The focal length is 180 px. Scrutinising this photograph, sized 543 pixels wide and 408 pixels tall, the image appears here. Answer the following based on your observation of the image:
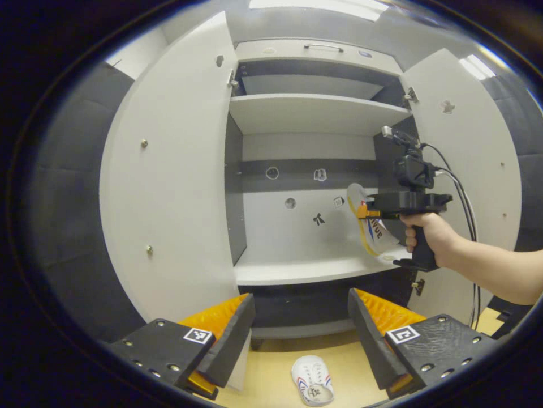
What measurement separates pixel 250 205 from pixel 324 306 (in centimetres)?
44.5

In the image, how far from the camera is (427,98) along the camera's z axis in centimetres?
24.5

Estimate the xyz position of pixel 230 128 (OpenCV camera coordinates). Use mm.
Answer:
(-120, -230, 449)

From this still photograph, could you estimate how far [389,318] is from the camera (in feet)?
0.242

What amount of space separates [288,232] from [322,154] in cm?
32.3

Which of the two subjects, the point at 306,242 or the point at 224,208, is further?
the point at 306,242

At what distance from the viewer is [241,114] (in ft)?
1.452

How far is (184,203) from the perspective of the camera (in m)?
0.210

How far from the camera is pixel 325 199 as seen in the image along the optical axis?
590 mm

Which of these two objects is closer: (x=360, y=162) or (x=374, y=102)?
(x=374, y=102)

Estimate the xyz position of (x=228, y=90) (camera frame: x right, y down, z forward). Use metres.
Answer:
(-0.114, -0.297, 0.339)

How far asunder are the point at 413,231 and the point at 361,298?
0.203 meters

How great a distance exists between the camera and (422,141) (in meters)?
0.317

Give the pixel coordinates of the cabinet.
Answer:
(313,113)

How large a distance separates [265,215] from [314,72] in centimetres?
55.8

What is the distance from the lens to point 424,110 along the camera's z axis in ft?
0.902

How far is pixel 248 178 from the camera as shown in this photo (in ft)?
1.928

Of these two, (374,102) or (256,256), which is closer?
(374,102)
